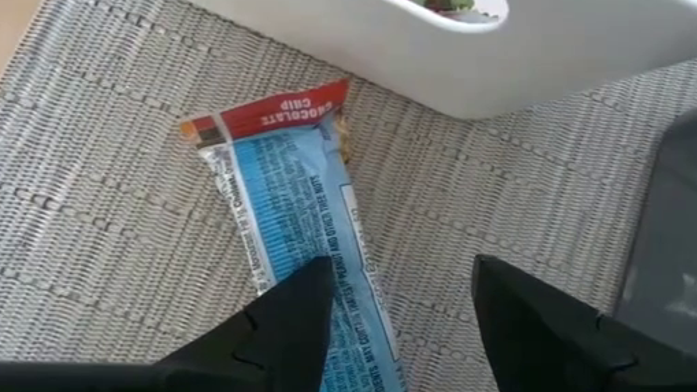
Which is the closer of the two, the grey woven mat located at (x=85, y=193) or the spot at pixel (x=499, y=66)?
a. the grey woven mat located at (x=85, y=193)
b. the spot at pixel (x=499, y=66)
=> b
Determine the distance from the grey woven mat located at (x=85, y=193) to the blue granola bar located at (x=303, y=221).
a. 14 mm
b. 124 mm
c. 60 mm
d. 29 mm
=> c
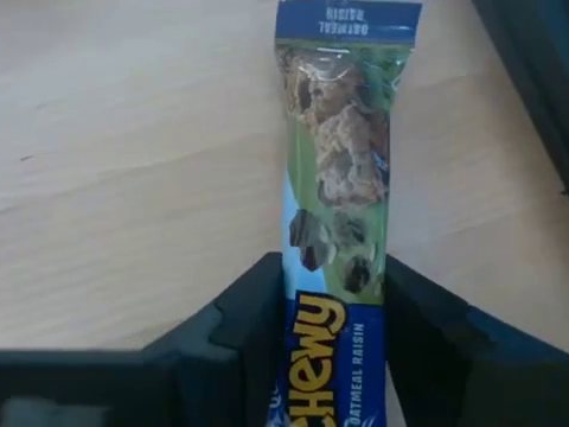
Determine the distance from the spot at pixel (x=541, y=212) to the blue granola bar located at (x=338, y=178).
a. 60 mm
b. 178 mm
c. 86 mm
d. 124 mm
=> a
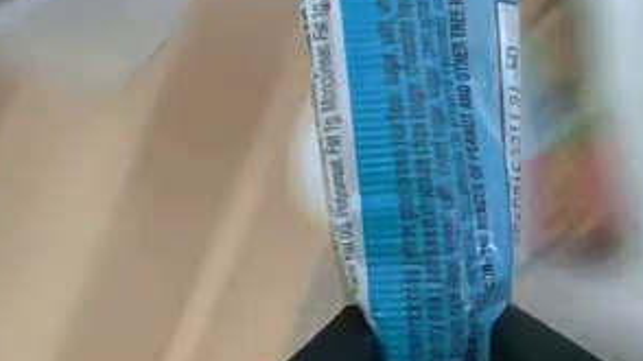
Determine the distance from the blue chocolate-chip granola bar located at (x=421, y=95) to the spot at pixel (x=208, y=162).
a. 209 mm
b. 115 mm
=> a
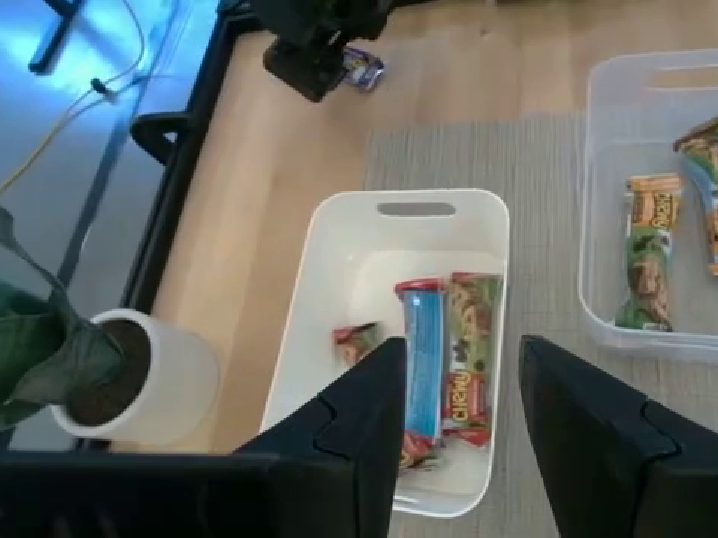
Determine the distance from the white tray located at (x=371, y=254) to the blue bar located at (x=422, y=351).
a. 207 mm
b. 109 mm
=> b
